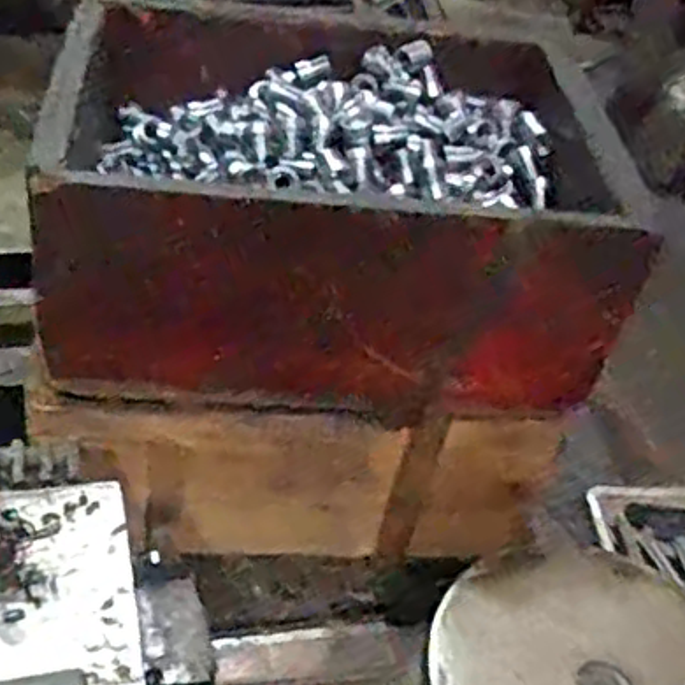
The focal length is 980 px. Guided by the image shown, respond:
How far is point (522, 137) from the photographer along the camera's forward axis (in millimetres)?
684

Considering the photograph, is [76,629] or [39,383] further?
[39,383]

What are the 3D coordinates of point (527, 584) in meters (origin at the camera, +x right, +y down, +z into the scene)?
(0.108, 0.142, 0.582)

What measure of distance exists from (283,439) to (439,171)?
0.20 metres

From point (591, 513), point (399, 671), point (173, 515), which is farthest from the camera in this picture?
point (591, 513)

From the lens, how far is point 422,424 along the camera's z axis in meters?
0.64

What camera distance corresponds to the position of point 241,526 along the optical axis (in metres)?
0.69

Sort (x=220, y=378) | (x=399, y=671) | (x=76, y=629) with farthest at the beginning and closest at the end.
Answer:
(x=220, y=378), (x=399, y=671), (x=76, y=629)

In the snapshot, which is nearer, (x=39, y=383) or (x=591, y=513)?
(x=39, y=383)

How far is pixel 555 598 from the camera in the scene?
579 millimetres

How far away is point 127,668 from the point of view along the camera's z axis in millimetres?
444

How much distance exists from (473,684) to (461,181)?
0.31 meters

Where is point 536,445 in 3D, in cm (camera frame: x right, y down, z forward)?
(12.7, 6.8, 65.9)

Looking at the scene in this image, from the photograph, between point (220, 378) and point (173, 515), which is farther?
point (173, 515)

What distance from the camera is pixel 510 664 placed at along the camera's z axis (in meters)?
0.54

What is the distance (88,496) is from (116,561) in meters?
0.04

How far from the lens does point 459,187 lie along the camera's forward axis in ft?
2.10

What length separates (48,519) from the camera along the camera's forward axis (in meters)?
0.50

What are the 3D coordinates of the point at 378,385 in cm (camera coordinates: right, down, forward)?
(2.2, 2.8, 62.2)

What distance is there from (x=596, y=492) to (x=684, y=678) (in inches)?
10.07

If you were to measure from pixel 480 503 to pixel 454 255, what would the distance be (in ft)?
0.72

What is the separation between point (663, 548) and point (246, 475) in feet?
1.09

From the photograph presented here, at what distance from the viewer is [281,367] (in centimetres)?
61.5
